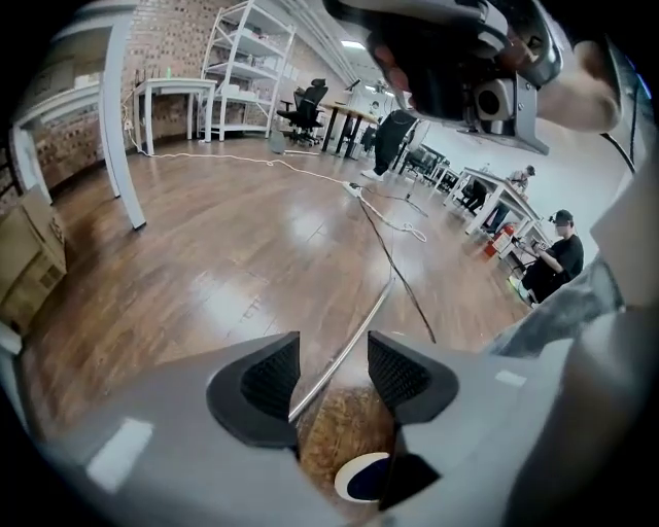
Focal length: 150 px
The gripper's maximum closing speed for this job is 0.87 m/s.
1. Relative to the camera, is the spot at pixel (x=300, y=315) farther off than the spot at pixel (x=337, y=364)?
yep
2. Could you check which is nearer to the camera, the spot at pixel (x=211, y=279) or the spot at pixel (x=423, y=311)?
the spot at pixel (x=211, y=279)
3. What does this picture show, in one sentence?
It shows a wide-angle view from a gripper in a workshop-like room with a wooden floor, white tables, shelves and a few people.
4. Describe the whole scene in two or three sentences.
A gripper with two dark, textured fingertips is held over a brown wood-look floor with cables running across it. White tables, a white shelving unit and a black office chair stand further back, near a brick-patterned wall. Several people are in the room, including one in dark clothes and a cap sitting low on the right.
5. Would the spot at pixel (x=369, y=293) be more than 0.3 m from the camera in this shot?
yep
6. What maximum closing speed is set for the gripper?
The maximum closing speed is set to 0.87 m/s.
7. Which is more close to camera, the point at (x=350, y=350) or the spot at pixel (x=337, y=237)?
the point at (x=350, y=350)
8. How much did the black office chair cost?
Can't tell from a photo.
